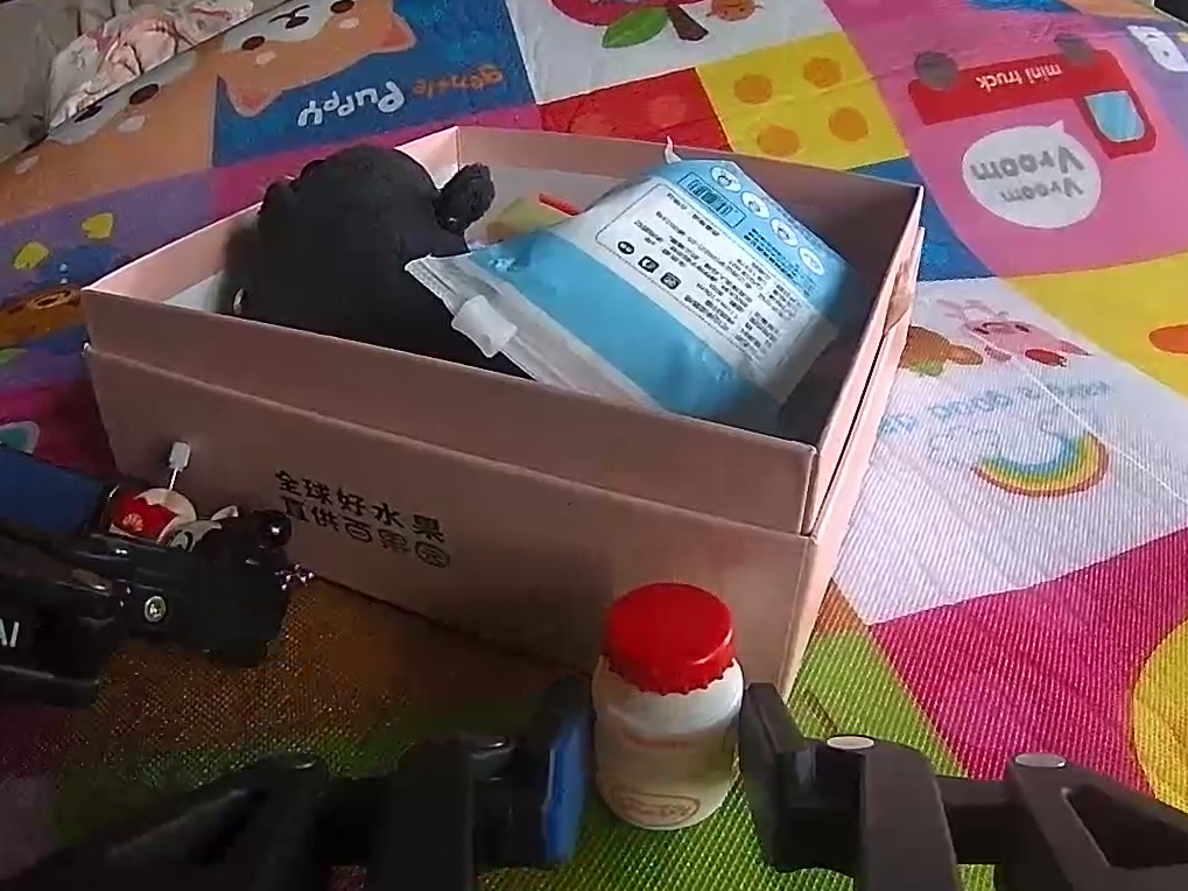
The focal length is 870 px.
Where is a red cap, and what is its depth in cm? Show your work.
Location: (666, 631)
Edge pixels: (604, 638), (733, 638)
Size in pixels = 733 - 604 = 129 px
True size ≈ 1.9 cm
Depth = focal length * true size / size in pixels = 870 * 1.9 / 129 = 12.8 cm
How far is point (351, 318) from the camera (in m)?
0.21
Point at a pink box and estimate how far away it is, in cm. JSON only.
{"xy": [472, 499], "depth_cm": 17.1}
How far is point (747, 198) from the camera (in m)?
0.22
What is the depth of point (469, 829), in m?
0.08
